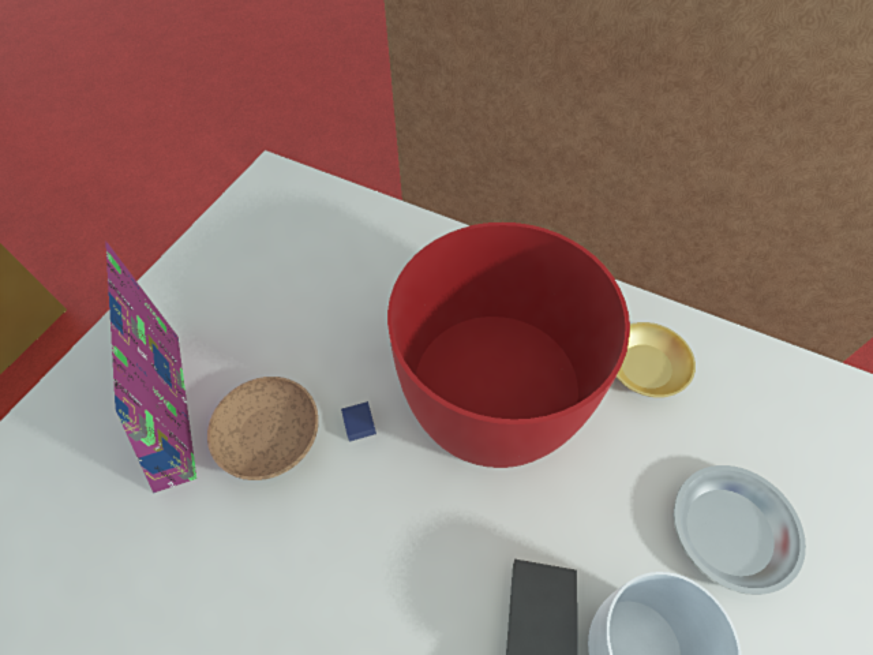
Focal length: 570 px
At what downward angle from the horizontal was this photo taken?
58 deg.
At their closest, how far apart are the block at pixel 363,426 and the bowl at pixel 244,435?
0.022 meters.
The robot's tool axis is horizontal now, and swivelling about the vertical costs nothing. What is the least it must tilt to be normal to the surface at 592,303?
2 deg.
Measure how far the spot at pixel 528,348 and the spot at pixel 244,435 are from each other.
0.284 meters.
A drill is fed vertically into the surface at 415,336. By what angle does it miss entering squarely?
81 deg.
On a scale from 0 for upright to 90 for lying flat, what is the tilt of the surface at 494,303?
11 deg.
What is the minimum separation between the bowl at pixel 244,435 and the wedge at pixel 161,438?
0.021 meters.
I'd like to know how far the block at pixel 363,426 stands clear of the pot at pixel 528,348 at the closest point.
0.036 meters.
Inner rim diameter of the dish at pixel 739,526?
0.093 meters.
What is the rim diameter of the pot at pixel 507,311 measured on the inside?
0.180 meters.
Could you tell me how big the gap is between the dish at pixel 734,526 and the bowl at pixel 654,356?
0.069 meters.
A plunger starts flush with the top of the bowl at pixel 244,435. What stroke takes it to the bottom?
0.021 meters.
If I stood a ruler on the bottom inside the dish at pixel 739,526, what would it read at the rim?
0.018 meters.
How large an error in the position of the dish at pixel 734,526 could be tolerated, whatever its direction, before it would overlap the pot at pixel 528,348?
0.094 meters.
